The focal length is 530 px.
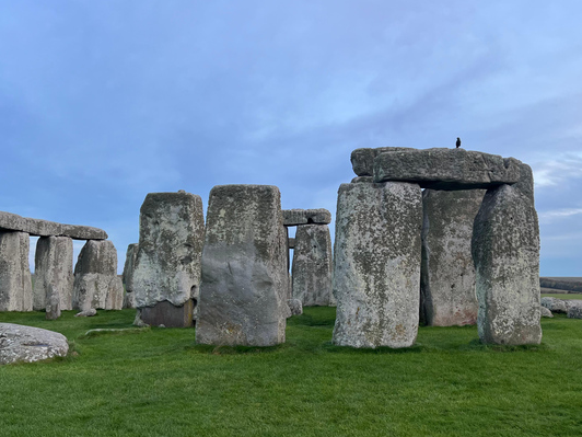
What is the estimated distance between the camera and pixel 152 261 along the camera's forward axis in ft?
43.1

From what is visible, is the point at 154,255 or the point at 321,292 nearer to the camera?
the point at 154,255

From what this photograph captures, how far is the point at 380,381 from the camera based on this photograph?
6.67m

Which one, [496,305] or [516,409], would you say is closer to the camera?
[516,409]

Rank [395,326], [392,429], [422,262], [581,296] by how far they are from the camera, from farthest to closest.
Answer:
[581,296] → [422,262] → [395,326] → [392,429]

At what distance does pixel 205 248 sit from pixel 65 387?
3.20 m

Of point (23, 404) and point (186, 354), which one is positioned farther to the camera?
point (186, 354)

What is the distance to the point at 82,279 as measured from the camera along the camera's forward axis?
66.4 ft

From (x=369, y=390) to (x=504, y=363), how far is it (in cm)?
252

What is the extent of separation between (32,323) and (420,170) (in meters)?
11.4

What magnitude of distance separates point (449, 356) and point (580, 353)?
2.26 m

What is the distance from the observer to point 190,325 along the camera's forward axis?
1331 cm

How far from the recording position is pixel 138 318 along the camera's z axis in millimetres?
13373

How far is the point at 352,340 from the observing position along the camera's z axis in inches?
341

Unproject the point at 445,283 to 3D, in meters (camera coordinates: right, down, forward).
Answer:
(3.81, 1.59, 12.85)

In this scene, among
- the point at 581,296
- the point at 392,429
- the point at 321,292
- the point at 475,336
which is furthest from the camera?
the point at 581,296

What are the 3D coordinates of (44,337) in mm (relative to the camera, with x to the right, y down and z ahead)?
(-3897, 1895, 8888)

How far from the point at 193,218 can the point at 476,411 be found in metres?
9.14

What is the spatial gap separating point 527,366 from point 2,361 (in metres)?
7.58

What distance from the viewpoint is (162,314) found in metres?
13.2

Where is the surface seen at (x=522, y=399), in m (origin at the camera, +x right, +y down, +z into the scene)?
(2.61, 2.04, 5.84)

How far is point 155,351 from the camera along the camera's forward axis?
30.8ft

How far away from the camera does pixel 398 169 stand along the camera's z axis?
28.3 ft
